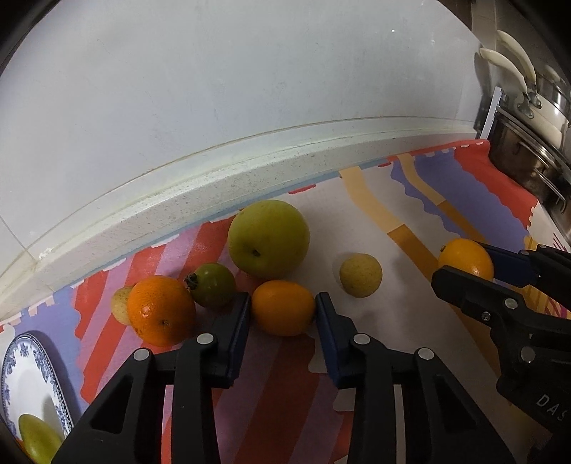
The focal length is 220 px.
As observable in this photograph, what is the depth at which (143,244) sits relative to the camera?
0.150 m

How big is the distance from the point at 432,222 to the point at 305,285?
0.452 ft

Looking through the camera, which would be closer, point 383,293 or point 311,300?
point 311,300

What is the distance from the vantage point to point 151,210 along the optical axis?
13.7cm

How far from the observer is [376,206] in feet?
0.597

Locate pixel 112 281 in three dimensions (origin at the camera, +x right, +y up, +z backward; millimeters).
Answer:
(-136, -31, -135)

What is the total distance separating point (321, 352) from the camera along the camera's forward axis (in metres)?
0.112

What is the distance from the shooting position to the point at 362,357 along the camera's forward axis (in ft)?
0.222

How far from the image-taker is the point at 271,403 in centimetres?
9.4

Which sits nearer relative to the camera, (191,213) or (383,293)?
(383,293)

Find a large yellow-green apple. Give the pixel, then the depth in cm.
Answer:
[268, 238], 11.4 cm

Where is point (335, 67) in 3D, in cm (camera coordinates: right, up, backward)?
(4.2, 13.9, -13.0)

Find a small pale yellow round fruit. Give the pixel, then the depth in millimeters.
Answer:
(360,275), 120 millimeters

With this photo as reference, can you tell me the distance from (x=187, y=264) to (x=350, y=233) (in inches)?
4.87

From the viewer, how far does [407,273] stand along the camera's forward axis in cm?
14.1

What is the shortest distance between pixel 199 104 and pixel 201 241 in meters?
0.098

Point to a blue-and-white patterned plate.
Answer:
(21,361)

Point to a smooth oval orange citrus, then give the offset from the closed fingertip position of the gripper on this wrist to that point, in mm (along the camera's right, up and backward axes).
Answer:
(283, 308), offset (0, 3, 28)

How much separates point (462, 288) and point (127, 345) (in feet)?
0.657

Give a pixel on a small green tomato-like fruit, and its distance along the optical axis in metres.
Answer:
(213, 285), 0.118 metres

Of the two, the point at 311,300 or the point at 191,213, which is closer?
the point at 311,300

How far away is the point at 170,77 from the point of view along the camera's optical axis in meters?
0.092

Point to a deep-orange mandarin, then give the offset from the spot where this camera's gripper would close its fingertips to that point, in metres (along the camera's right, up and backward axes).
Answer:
(161, 311), offset (-0.061, 0.000, 0.035)
